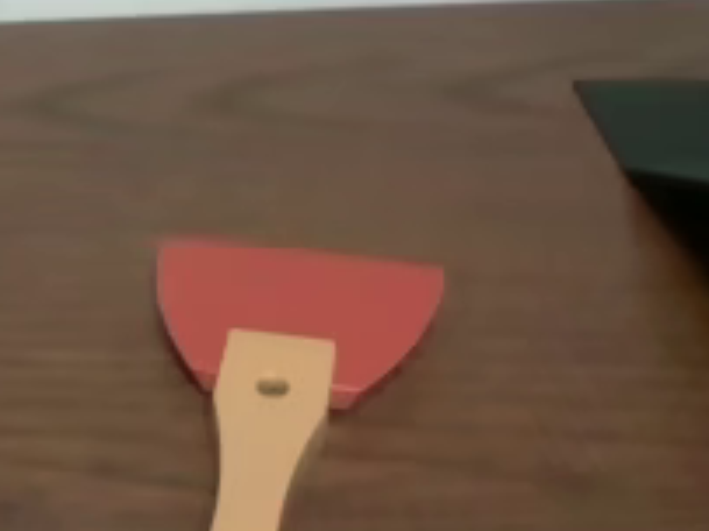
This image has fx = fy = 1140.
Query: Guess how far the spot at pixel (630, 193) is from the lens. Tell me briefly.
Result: The camera sees the spot at pixel (630, 193) at a depth of 48.1 cm.
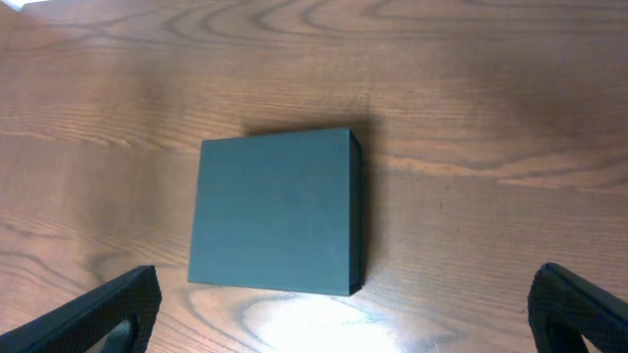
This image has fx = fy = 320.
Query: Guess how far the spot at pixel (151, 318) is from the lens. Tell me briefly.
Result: The camera sees the spot at pixel (151, 318) at a depth of 9.0 cm.
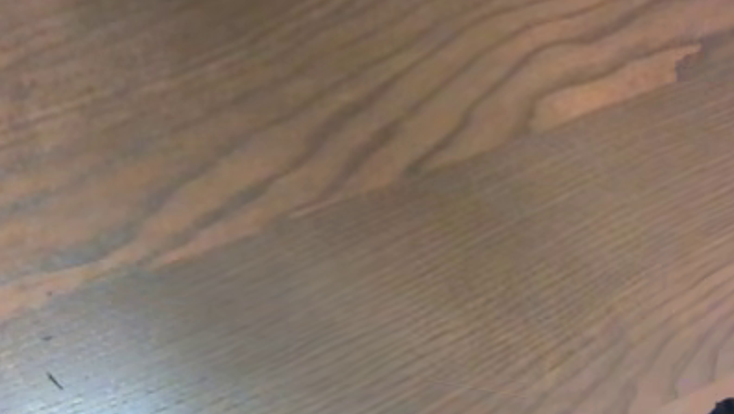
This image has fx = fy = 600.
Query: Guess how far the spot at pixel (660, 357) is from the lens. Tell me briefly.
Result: The camera sees the spot at pixel (660, 357) at a depth of 38.3 cm.
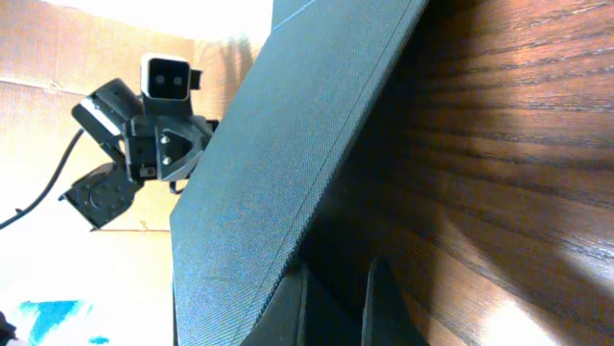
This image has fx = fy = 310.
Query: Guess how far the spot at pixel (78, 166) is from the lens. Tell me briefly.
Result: The camera sees the spot at pixel (78, 166) at a depth of 83.2 cm.
